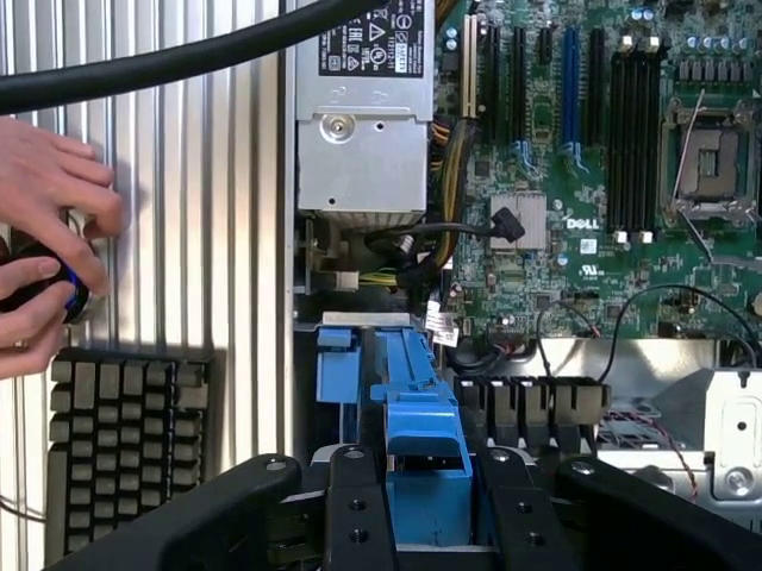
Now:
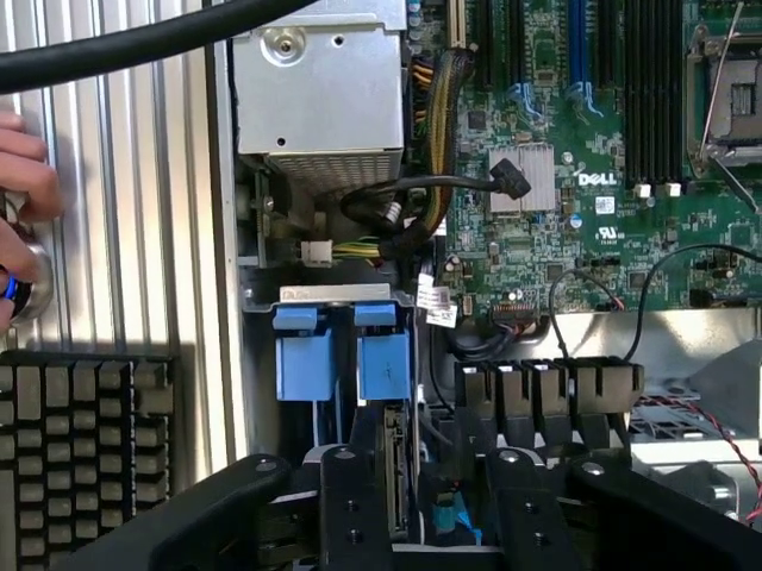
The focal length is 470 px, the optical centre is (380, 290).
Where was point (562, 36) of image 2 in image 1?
[558, 101]
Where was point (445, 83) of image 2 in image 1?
[458, 148]
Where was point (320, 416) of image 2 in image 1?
[346, 417]
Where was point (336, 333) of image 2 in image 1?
[363, 350]
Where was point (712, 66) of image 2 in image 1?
[683, 133]
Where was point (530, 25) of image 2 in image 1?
[531, 90]
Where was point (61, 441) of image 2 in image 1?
[110, 429]
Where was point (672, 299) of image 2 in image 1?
[642, 329]
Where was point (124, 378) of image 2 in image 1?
[168, 377]
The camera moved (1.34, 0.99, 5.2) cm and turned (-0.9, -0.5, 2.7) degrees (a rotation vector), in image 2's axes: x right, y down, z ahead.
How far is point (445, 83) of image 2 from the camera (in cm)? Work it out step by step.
Same point in image 1: (458, 148)
Lens distortion: small
With the camera's turn undone = (458, 148) rotated by (0.9, 0.5, -2.7) degrees = (456, 136)
Parallax in y = 136 - 83 = 53 px
Pixels from centre = 136 - 290 = -154 px
Depth = (focal length · move down - pixels from centre · move ahead) / parallax = (470 · 0.99 - (-154) · 5.2) / 53 = (465.3 - (-800.8)) / 53 = 1266.1 / 53 = 23.9 cm
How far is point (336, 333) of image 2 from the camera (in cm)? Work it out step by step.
Same point in image 1: (363, 350)
Lens distortion: small
With the camera's turn undone = (363, 350) rotated by (0.9, 0.5, -2.7) degrees = (370, 343)
Parallax in x = 370 - 336 = 34 px
Pixels from centre = 370 - 380 = -10 px
Depth = (focal length · move right - pixels from centre · move ahead) / parallax = (470 · 1.34 - (-10) · 5.2) / 34 = (629.8 - (-52)) / 34 = 681.8 / 34 = 20.1 cm
